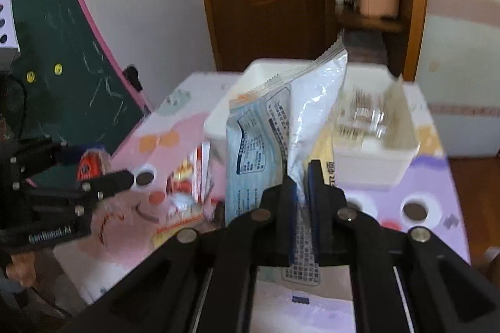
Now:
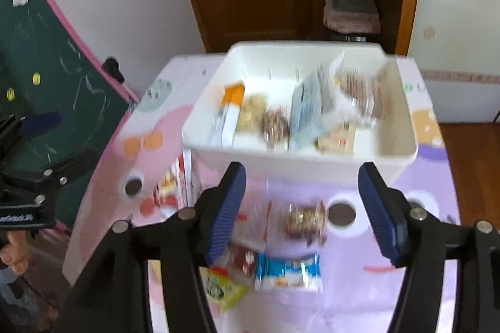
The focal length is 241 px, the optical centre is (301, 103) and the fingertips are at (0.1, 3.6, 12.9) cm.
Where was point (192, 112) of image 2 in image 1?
[211, 115]
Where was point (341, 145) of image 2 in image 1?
[349, 149]
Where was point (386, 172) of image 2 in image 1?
[389, 168]
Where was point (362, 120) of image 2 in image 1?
[369, 127]
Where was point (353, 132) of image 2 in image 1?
[361, 141]
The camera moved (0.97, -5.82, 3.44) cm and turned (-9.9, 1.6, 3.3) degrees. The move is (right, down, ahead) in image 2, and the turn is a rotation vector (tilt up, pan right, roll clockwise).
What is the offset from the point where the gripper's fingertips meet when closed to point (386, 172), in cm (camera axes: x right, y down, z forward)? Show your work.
Match in image 1: (389, 168)
Lens distortion: small
Without the rotation = (389, 168) rotated by (9.9, -1.6, -3.3) degrees = (381, 120)
Parallax in y = 120 − 172 = -52 px
Pixels from centre = 120 − 103 = 17 px
Depth = (focal length × move down − pixels from centre × move ahead) ÷ parallax = (241 × (-5.82) − 17 × 3.44) ÷ (-52) = (-1402.62 − 58.48) ÷ (-52) = -1461.1 ÷ (-52) = 28.1 cm
Right of the camera ≈ 10.6 cm
Down from the camera ≈ 8.7 cm
Offset = (right, down, depth) − fingertips = (10.6, 8.7, 28.1) − (0.1, 3.6, 12.9) = (10.5, 5.1, 15.2) cm
Between the fingers? no
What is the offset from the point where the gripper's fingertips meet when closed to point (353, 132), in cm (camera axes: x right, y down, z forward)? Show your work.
Match in image 1: (361, 141)
Lens distortion: small
Without the rotation = (361, 141) rotated by (9.9, -1.6, -3.3) degrees = (354, 96)
Parallax in y = 96 − 132 = -36 px
Pixels from centre = 96 − 103 = -7 px
Depth = (focal length × move down − pixels from centre × move ahead) ÷ parallax = (241 × (-5.82) − (-7) × 3.44) ÷ (-36) = (-1402.62 − (-24.08)) ÷ (-36) = -1378.54 ÷ (-36) = 38.3 cm
Right of the camera ≈ 8.5 cm
Down from the camera ≈ 4.7 cm
Offset = (right, down, depth) − fingertips = (8.5, 4.7, 38.3) − (0.1, 3.6, 12.9) = (8.4, 1.1, 25.4) cm
Between the fingers? no
